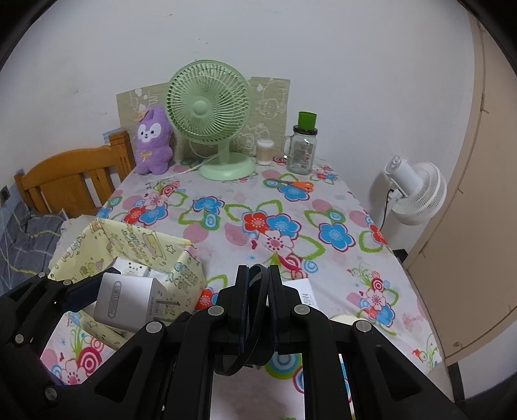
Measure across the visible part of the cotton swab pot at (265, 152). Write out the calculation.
Physical size ≈ 8.6 cm
Edges: (264, 165), (265, 138)
Size in the image = √((265 - 264)² + (165 - 138)²) = 27 px
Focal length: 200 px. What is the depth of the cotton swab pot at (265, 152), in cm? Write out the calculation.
Distance from the camera = focal length · physical size / size in the image = 200 · 8.6 / 27 = 63.7 cm
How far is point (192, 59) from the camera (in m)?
0.438
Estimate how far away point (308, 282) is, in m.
0.272
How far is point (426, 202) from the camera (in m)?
0.519
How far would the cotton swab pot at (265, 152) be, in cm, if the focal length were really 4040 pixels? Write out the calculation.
Distance from the camera = focal length · physical size / size in the image = 4040 · 8.6 / 27 = 1286.8 cm
